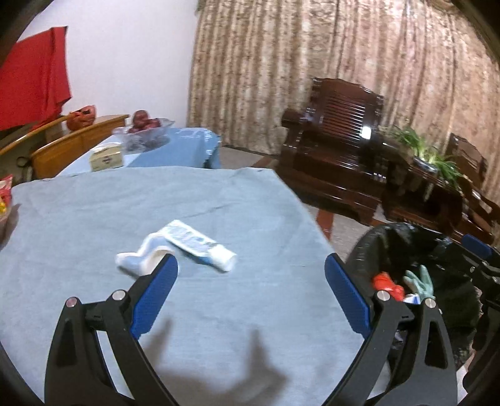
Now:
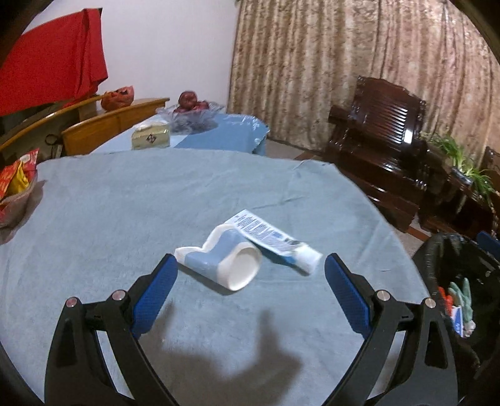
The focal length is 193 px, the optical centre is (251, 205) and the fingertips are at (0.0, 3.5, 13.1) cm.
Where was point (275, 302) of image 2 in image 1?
[194, 296]
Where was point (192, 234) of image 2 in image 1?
[134, 242]
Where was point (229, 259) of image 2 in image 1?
[147, 260]
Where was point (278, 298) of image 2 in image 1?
[198, 292]
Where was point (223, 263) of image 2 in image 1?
[144, 263]
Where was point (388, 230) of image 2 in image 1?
[312, 227]
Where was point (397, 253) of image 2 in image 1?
[319, 249]
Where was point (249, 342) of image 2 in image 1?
[173, 330]
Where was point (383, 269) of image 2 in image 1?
[303, 264]
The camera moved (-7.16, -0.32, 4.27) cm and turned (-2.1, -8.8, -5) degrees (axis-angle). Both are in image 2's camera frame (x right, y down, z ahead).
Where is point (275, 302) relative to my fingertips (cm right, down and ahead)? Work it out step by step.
Match in image 1: (194, 296)
Lens distortion: too large to triangulate
Depth ~ 18.3 cm
Right of the camera ~ 2.5 cm
Down from the camera ~ 10.2 cm
From the fingertips = (right, down, depth) - fingertips = (2.5, 10.2, 18.3) - (0.0, 3.5, 13.1) = (2.5, 6.7, 5.2) cm
Between the fingers? no
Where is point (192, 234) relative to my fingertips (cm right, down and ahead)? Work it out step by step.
Match in image 1: (134, 242)
Lens distortion: too large to triangulate
Depth ~ 25.3 cm
Right of the camera ~ -8.0 cm
Down from the camera ~ 3.9 cm
From the fingertips = (right, down, depth) - fingertips = (-8.0, 3.9, 25.3) - (0.0, 3.5, 13.1) = (-8.0, 0.4, 12.2) cm
Between the fingers? no
